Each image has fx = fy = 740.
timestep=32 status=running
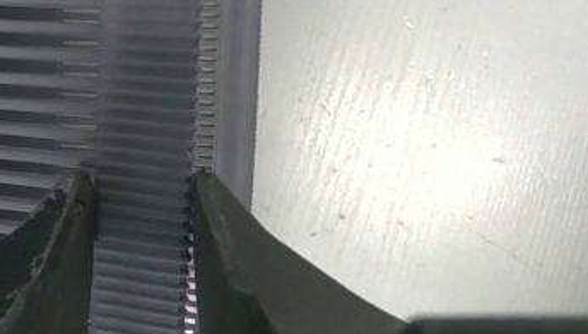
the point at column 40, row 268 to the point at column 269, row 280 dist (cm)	3
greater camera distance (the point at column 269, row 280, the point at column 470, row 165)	point at column 470, row 165
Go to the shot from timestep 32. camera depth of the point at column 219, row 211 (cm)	12
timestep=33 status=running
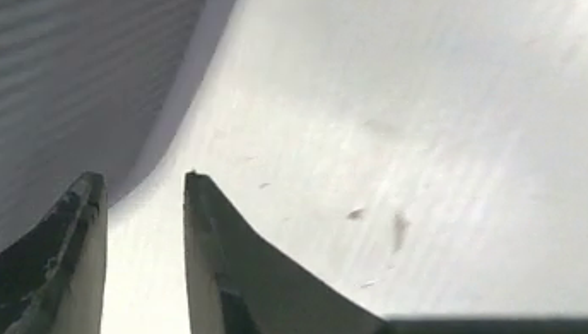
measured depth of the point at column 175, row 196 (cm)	30
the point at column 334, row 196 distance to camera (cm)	29
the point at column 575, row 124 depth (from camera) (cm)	25
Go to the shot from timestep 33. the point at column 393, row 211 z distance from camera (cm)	28
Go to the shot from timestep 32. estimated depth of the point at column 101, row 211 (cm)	14
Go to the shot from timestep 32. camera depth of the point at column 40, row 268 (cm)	9
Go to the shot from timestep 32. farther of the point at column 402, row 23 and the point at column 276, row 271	point at column 402, row 23
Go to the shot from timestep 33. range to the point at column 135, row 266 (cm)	32
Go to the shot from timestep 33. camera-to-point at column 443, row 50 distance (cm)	25
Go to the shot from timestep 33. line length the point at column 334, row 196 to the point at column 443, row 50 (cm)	7
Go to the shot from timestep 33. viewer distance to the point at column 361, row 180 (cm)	28
